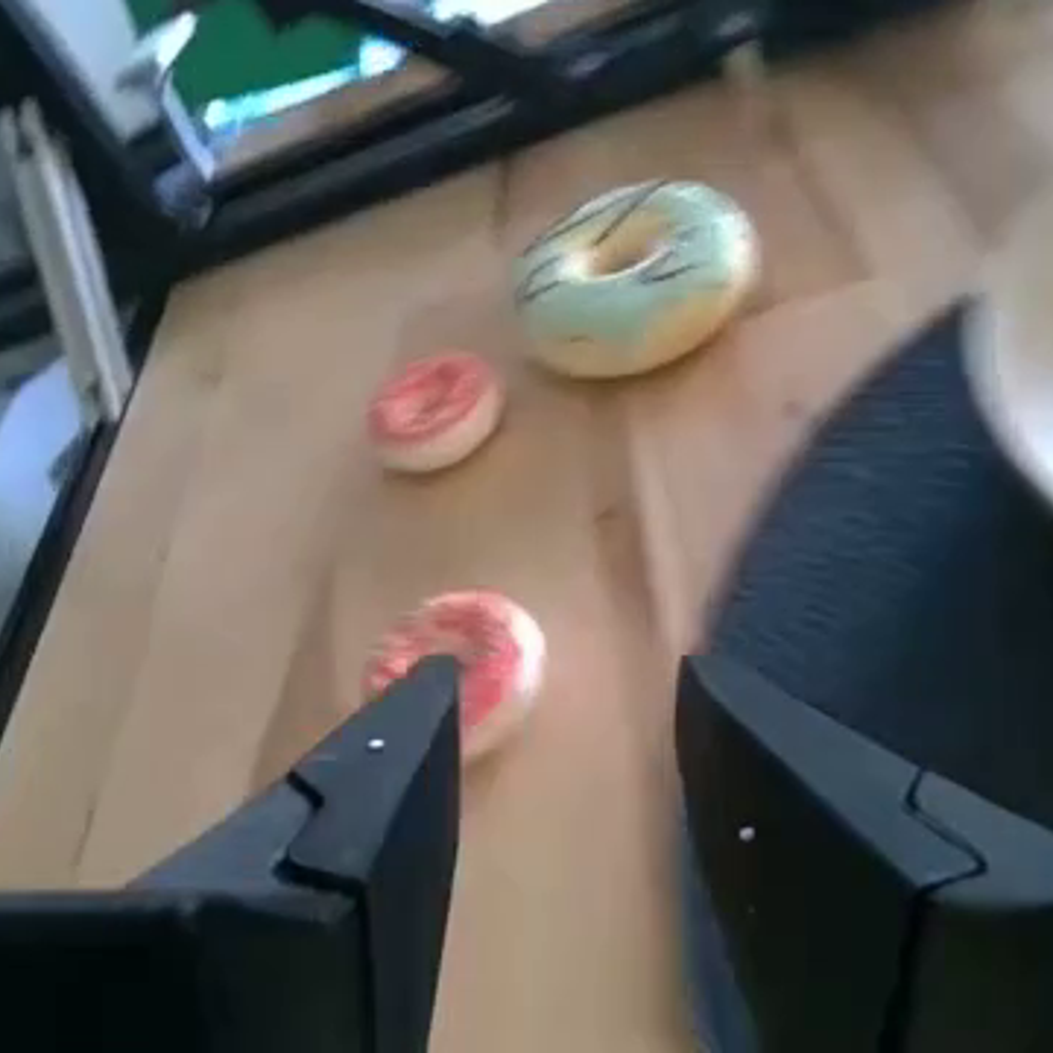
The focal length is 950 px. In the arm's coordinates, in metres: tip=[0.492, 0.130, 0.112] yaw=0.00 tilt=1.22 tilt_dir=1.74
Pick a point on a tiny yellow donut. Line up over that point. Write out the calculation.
Tiny yellow donut: at (636, 276)
Going straight down, the gripper lands at: (787, 1024)
Gap right in the picture ≈ 0.008 m (as if seen from straight overhead; perspective puts the point's pixel left of the landing spot)
Gap up in the picture ≈ 0.214 m
Picture right, in the arm's axes = (cos(yaw), sin(yaw)) = (cos(0.00), sin(0.00)) = (1.000, 0.000)
Picture up, in the arm's axes = (-sin(yaw), cos(yaw)) = (0.000, 1.000)
Move = gap right × picture right + gap up × picture up = 0.008 × (1.000, 0.000) + 0.214 × (0.000, 1.000) = (0.008, 0.214) m
Target = tip + move = (0.492, 0.130) + (0.008, 0.214) = (0.500, 0.344) m
Distance to move = √(0.008² + 0.214²) = 0.214 m
Lined up already (within 0.02 m)? 0.214 ≥ 0.02, so no
